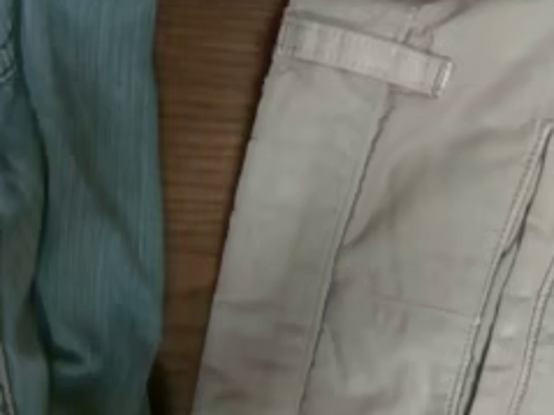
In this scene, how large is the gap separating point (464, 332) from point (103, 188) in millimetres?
133

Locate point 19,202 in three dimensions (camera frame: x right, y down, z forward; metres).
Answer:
(-0.075, -0.001, 0.237)

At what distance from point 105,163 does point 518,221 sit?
140mm

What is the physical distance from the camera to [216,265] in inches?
10.50

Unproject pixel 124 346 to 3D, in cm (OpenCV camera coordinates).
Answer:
(-4.9, 4.5, 24.9)

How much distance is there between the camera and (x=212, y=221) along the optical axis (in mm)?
265

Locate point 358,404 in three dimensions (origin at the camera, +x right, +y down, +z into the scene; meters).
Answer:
(0.030, 0.072, 0.268)

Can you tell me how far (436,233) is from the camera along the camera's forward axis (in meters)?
0.262

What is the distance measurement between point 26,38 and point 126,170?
4.7cm

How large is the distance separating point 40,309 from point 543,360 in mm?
173

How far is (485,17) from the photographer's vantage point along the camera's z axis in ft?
0.837

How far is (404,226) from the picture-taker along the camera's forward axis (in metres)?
0.262

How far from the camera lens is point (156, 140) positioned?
0.255 m

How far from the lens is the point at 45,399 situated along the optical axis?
0.773 feet

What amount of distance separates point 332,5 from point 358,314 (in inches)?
4.15

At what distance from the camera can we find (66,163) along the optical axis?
241 mm

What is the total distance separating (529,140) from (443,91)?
35 mm

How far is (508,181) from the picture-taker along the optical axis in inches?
10.21
